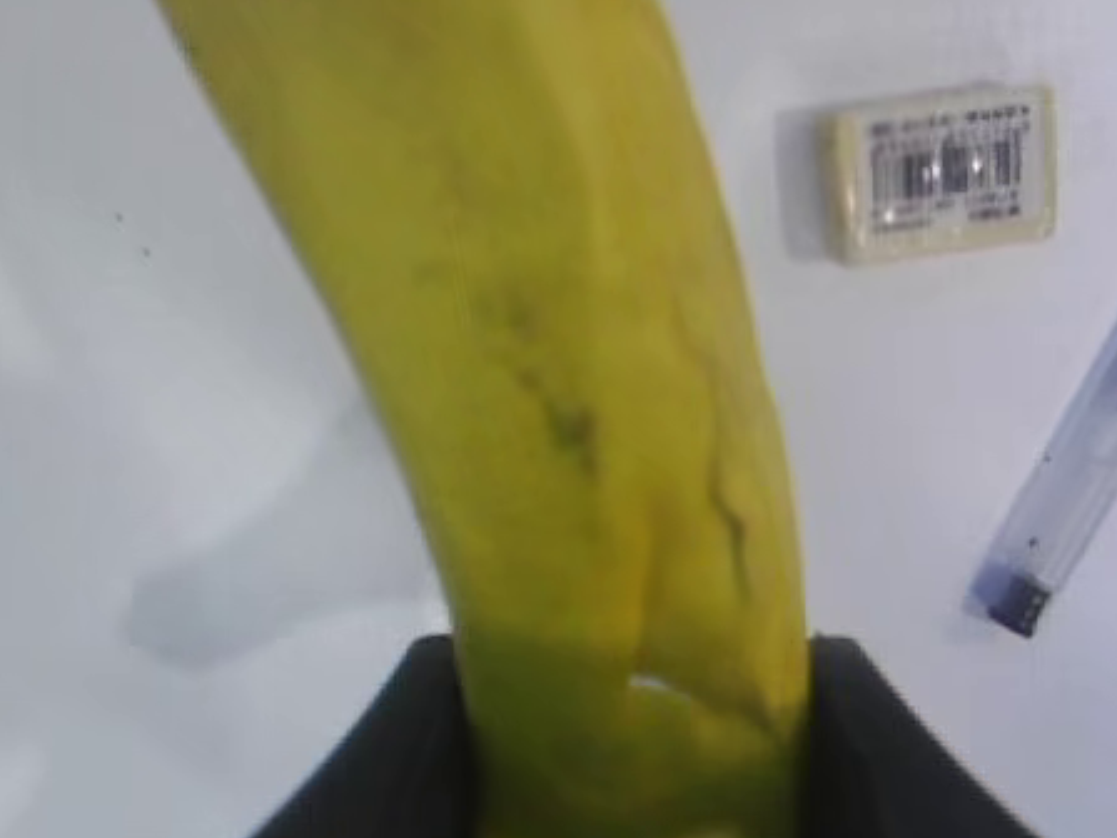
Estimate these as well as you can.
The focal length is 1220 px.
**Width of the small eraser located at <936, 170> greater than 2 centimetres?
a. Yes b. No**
a

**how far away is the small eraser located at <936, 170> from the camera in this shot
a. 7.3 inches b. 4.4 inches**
a

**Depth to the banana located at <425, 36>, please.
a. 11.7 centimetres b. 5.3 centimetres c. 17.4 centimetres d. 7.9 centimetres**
d

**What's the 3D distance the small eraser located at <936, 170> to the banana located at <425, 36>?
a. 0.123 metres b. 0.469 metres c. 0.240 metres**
a

